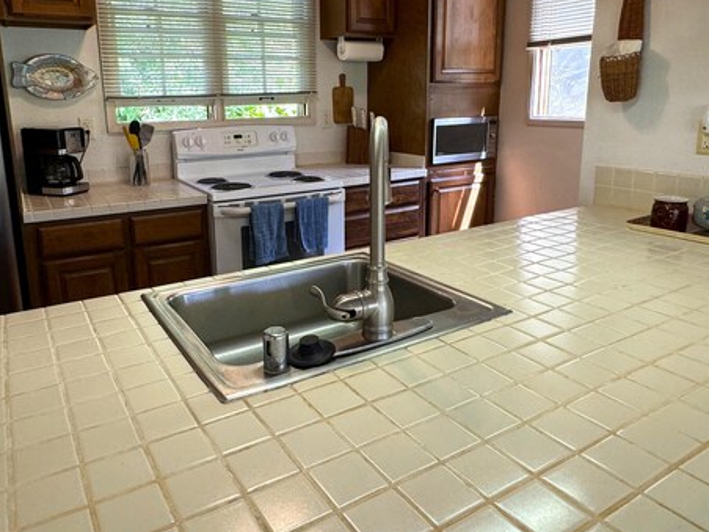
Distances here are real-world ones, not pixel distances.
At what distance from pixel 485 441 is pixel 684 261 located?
111 cm

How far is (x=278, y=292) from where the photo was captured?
147 cm

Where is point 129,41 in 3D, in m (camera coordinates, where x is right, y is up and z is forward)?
(-1.28, 1.27, 3.12)

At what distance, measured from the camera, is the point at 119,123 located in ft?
10.4

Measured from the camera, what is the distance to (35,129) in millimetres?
2752

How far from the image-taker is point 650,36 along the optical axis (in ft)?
6.78

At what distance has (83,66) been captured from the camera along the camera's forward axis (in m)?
2.99

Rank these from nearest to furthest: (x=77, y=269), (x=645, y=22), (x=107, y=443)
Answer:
(x=107, y=443)
(x=645, y=22)
(x=77, y=269)

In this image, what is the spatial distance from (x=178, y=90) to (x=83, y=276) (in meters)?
1.36

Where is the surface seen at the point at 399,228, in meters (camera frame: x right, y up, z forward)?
(0.27, 0.24, 3.52)

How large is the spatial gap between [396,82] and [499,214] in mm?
1210

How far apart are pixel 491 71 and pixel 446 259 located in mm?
2640

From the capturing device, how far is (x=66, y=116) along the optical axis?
3016mm

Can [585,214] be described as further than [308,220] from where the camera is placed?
No

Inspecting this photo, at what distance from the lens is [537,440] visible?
29.9 inches

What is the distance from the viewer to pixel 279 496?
2.13ft

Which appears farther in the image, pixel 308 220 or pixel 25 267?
pixel 308 220

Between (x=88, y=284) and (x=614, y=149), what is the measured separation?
2.32m

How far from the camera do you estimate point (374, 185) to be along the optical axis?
1125mm

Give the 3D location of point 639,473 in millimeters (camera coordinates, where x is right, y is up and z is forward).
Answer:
(334, -243, 699)

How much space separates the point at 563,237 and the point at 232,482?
1431 mm

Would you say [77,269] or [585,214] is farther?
[77,269]

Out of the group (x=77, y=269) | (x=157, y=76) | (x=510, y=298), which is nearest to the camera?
(x=510, y=298)
